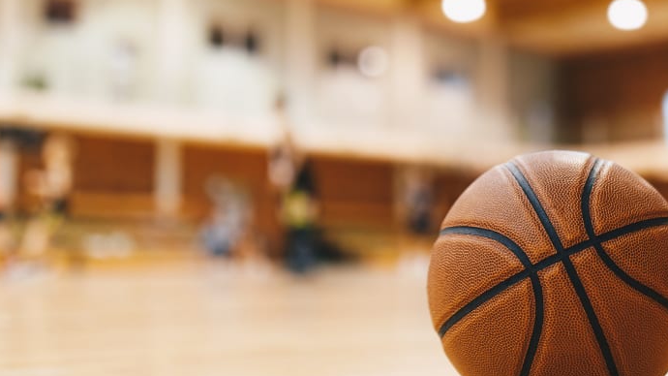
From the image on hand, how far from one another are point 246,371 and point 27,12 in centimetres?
1447

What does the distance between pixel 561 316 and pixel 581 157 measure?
35cm

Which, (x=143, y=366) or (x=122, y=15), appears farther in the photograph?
(x=122, y=15)

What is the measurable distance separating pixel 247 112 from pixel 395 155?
3.49 meters

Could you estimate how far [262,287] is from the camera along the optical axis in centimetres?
908

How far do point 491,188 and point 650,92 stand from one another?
2262cm

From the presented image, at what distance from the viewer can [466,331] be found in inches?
71.8

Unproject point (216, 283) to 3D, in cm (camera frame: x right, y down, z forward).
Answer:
(-123, 101, 1035)

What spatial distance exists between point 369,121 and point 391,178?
1.73 metres

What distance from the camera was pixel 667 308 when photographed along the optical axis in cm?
176

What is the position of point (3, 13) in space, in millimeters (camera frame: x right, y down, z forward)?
(-5216, -2778, 15723)

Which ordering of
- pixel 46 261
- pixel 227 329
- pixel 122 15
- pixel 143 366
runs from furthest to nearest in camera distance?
pixel 122 15
pixel 46 261
pixel 227 329
pixel 143 366

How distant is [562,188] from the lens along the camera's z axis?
1.80 m

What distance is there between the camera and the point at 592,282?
170 centimetres

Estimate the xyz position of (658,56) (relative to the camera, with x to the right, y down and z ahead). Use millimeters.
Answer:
(7957, -3217, 22920)

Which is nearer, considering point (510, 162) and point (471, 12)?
point (510, 162)

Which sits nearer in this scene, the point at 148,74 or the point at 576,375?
the point at 576,375

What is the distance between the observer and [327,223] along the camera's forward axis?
65.2ft

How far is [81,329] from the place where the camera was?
4.28 meters

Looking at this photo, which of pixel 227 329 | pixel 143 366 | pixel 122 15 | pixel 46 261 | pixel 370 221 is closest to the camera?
pixel 143 366

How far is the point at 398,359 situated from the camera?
306cm

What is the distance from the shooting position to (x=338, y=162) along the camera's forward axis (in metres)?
20.4

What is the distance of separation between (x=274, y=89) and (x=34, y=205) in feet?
16.5
